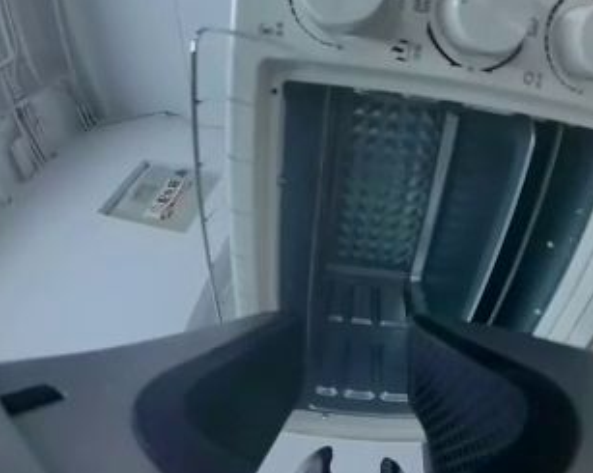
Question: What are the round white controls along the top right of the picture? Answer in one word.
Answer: Knobs

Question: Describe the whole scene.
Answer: A dark two-fingered gripper reaches toward a small white oven-like appliance with an open, dark interior that has a dimpled metal wall. A bent metal wire or rod runs down along the appliance's left edge. To the left is a pale surface with a printed label on it, and some pipes or cables are visible in the far corner.

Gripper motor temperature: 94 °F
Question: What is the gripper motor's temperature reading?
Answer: 94 °F

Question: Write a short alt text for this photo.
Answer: A dark gripper points into the open interior of a small white appliance in a pale room.

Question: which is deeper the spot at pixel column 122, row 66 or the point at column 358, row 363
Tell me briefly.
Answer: The spot at pixel column 122, row 66, I'd say.

